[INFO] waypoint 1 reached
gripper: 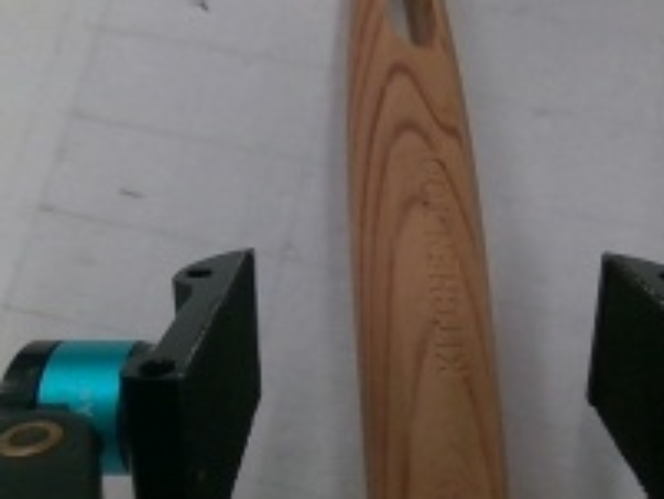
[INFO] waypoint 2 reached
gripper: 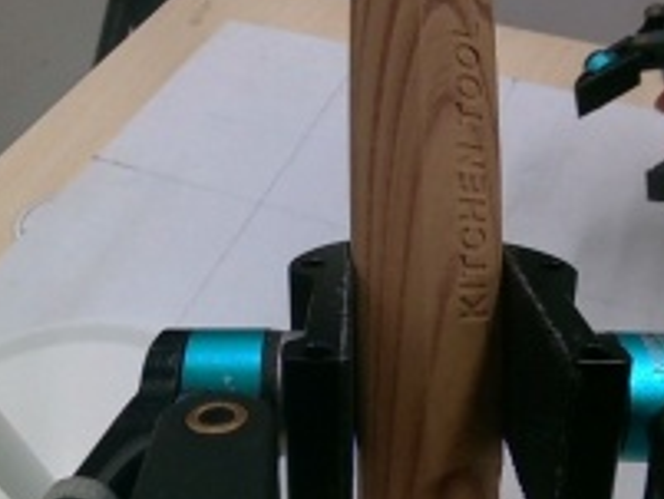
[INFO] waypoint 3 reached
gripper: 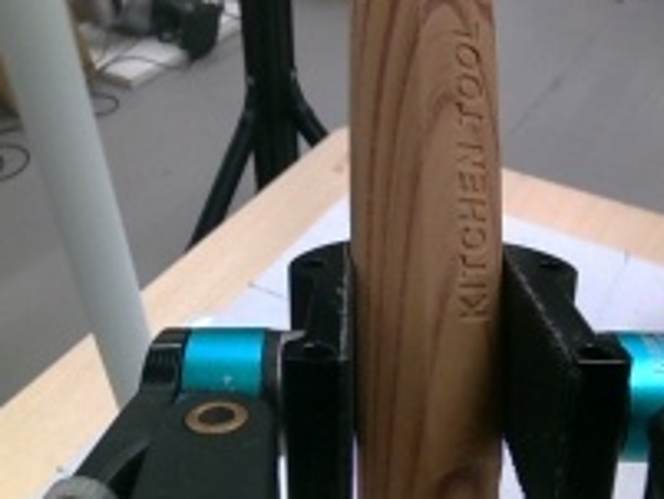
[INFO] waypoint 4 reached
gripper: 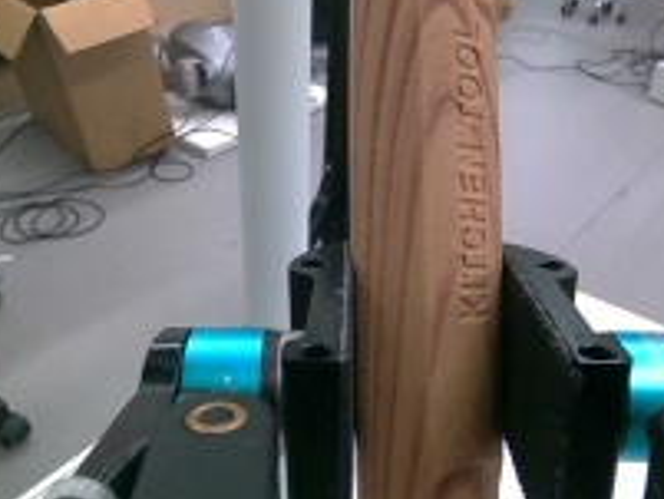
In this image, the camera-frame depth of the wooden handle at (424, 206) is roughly 8.2 cm.
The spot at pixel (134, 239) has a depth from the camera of 193.6 cm.
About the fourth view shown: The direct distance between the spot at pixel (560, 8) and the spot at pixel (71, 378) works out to 381.3 cm.
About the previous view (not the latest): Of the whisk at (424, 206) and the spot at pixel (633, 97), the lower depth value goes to the whisk at (424, 206).
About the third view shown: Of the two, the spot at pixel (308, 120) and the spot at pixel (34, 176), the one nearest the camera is the spot at pixel (308, 120).
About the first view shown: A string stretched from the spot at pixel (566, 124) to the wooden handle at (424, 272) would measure 4.8 cm.
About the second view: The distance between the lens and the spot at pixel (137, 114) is 54.9 cm.
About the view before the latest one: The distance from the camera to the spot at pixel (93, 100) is 222.4 cm.
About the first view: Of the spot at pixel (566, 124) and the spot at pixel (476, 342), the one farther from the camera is the spot at pixel (566, 124).
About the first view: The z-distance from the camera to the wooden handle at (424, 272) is 11.1 cm.
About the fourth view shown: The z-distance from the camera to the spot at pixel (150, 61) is 215.3 cm.
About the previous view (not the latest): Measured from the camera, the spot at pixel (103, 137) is 205.3 cm away.
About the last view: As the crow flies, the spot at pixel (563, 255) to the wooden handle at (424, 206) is 202.0 cm.
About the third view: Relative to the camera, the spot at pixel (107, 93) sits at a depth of 224.4 cm.
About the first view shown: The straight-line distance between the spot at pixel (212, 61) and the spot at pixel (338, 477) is 8.3 cm.
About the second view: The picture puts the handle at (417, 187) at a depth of 8.1 cm.
